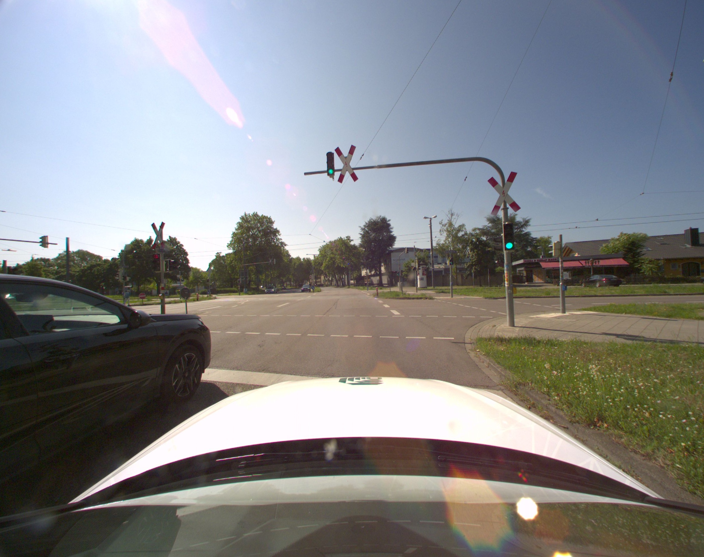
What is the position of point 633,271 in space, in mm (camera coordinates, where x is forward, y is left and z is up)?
(35618, -37391, 719)

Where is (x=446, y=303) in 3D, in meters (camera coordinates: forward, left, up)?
(15.77, -5.38, -1.55)

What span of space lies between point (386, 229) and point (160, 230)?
2259 inches

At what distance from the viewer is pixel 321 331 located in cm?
808

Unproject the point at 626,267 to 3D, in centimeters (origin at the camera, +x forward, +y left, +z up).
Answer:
(3662, -3745, 135)

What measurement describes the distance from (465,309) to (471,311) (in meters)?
0.65

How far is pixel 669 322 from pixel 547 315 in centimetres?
304

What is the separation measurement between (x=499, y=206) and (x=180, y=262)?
64.7 meters

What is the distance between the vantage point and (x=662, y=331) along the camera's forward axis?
6.83 m

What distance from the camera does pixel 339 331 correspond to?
804 centimetres

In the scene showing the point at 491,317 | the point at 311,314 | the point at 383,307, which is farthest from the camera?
the point at 383,307

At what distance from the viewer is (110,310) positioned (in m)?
2.59

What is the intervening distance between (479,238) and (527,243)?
2887 cm

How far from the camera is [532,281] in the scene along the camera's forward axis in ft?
144

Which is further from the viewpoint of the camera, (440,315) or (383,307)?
(383,307)

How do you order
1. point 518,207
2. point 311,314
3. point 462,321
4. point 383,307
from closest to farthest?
point 518,207
point 462,321
point 311,314
point 383,307

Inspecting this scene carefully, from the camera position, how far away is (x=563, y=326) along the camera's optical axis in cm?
787

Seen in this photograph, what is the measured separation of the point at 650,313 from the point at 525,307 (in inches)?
164

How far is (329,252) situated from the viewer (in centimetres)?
7516

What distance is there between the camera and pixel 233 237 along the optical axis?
58898 mm

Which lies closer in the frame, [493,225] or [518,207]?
[518,207]

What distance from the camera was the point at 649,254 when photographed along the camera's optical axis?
128ft
